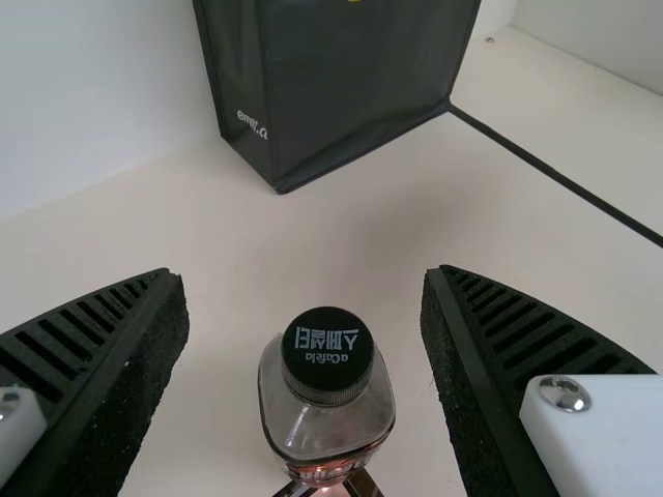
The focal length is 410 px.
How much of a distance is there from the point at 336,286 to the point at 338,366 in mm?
220

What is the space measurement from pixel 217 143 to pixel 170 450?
0.347 meters

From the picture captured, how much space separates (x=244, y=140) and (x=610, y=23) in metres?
0.601

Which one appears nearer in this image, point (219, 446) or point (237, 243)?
point (219, 446)

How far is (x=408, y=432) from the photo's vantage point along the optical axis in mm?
304

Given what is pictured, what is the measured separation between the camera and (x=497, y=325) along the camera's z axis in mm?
93

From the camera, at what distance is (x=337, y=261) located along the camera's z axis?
15.69 inches

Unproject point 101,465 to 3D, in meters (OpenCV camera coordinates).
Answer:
(-0.042, 0.041, 0.073)

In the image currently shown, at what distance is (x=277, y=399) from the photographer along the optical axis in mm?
182

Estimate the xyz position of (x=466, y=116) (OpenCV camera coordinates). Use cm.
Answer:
(18.6, -17.4, 55.5)

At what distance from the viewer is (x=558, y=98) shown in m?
0.595

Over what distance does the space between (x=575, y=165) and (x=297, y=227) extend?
0.359 metres

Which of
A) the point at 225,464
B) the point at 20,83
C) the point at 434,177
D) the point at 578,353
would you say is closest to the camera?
the point at 578,353

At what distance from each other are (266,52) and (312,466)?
30.5cm

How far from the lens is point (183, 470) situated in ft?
0.929

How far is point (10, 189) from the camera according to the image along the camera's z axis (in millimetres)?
399

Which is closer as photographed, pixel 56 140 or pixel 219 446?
pixel 219 446

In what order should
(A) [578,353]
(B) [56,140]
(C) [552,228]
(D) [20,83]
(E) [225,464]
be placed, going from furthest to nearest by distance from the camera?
(C) [552,228] → (B) [56,140] → (D) [20,83] → (E) [225,464] → (A) [578,353]

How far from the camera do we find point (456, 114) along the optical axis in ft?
1.832

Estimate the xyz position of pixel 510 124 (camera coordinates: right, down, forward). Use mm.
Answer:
(244, -161, 549)

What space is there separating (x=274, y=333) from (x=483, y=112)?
42.8 centimetres

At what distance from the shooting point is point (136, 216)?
1.391 ft
